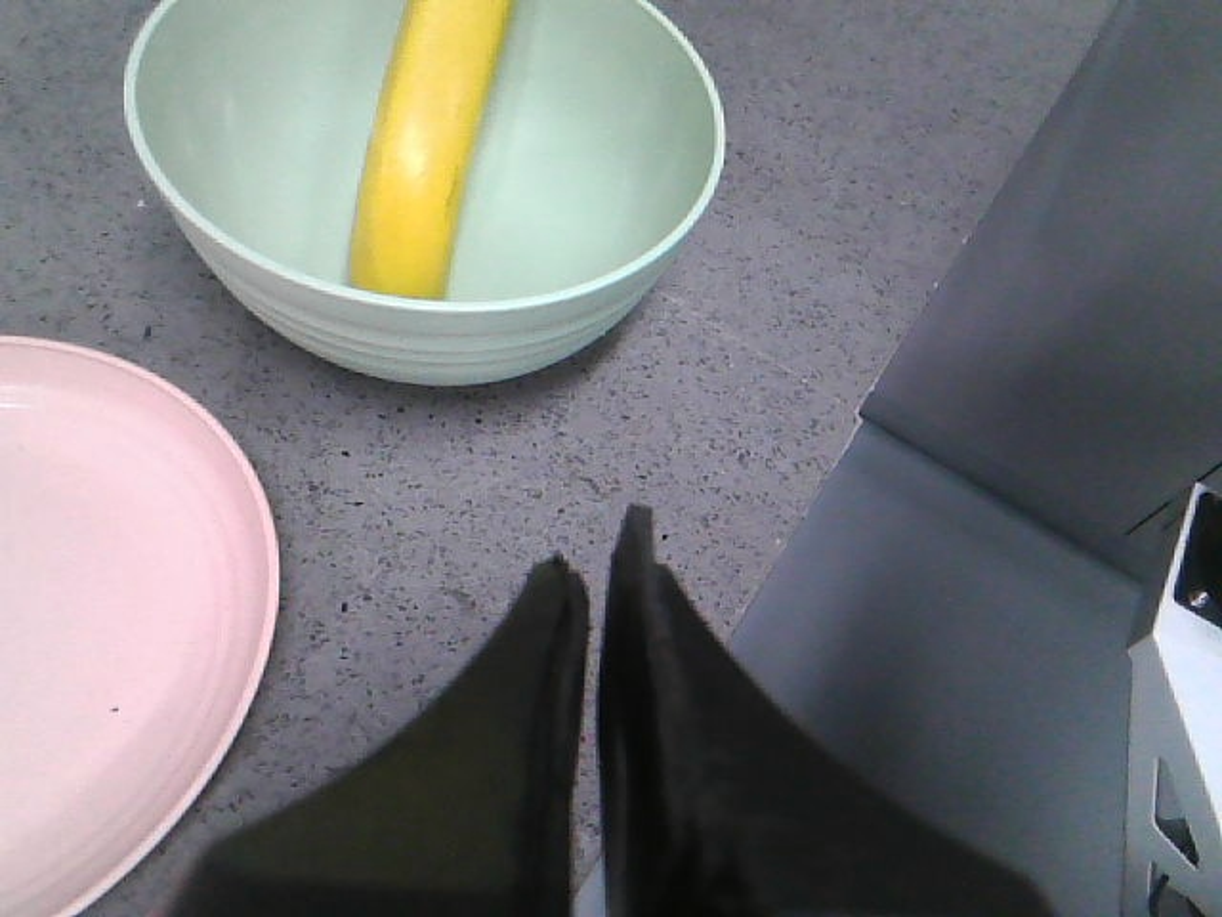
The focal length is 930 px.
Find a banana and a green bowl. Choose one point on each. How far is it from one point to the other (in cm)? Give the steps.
Banana: pixel (428, 144), depth ≈ 35.2 cm
Green bowl: pixel (459, 335), depth ≈ 27.5 cm
Offset across the image ≈ 8.2 cm
Depth offset = 35.2 - 27.5 = 7.7 cm
Total distance = √(offset across the image² + depth offset²) = √(8.2² + 7.7²) = 11.2 cm
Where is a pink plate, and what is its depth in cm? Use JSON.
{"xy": [105, 612], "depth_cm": 29.2}
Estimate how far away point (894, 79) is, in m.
0.529
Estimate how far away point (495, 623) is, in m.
0.314
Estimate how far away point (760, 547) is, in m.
0.349
